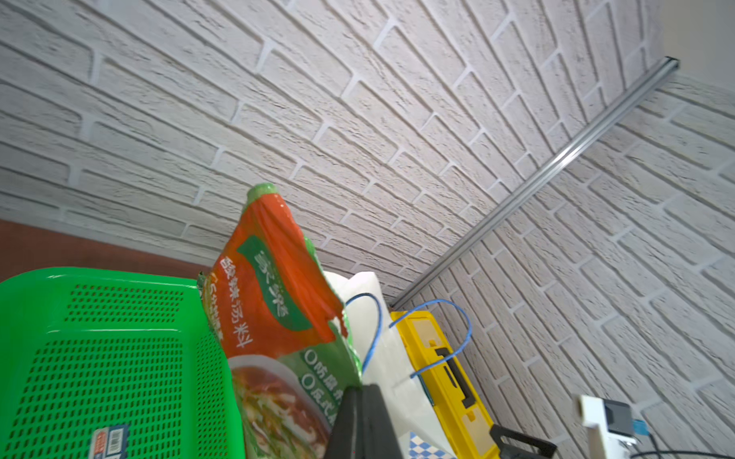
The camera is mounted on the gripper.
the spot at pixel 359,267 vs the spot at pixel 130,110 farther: The spot at pixel 359,267.
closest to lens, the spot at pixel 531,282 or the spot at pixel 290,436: The spot at pixel 290,436.
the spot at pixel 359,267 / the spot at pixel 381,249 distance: 8.7 centimeters.
